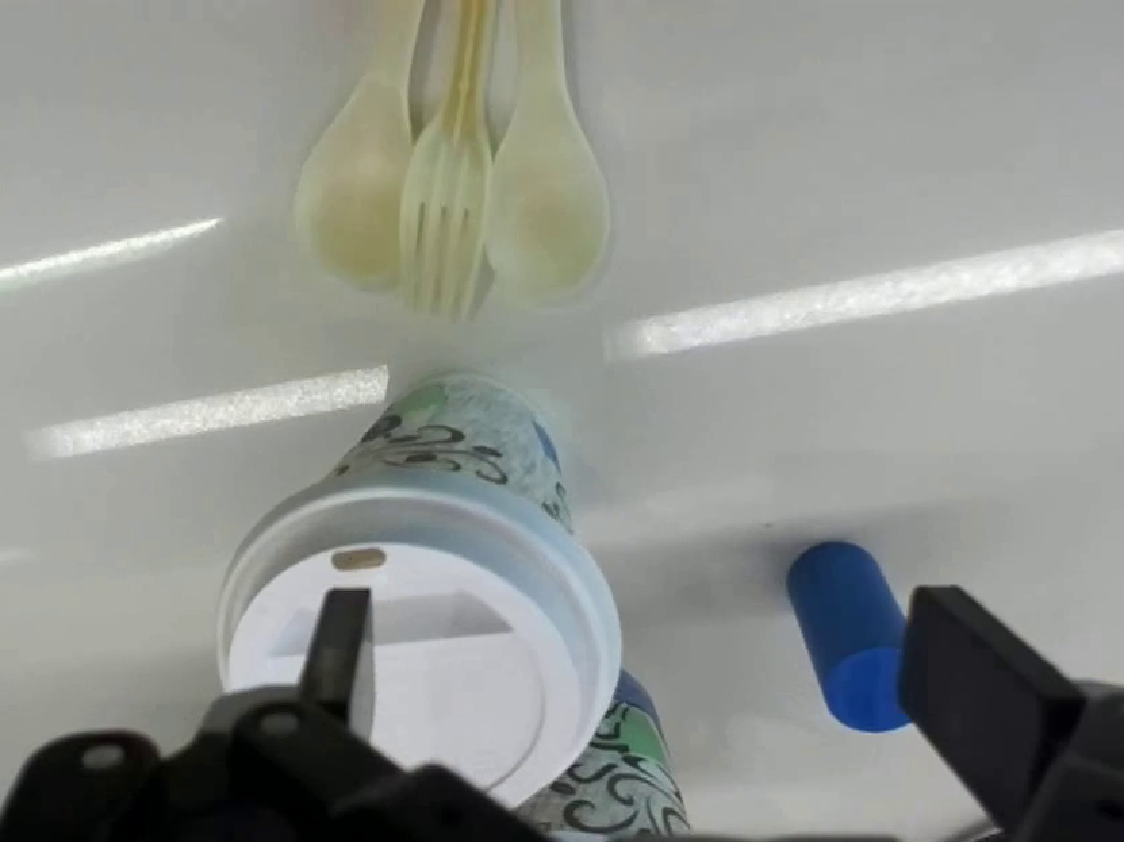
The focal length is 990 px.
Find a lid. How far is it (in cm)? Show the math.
Location: (497, 623)
Opposite edges: (248, 538), (611, 697)
Apparent span = √((611 - 248)² + (697 - 538)²) = 396 px
True span ≈ 8.4 cm
Distance from the camera = focal length × true span / apparent span = 990 × 8.4 / 396 = 21.0 cm
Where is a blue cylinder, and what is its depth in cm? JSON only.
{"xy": [839, 592], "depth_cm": 29.8}
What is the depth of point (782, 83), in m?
0.27
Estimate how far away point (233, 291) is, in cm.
30.8
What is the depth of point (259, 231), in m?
0.30
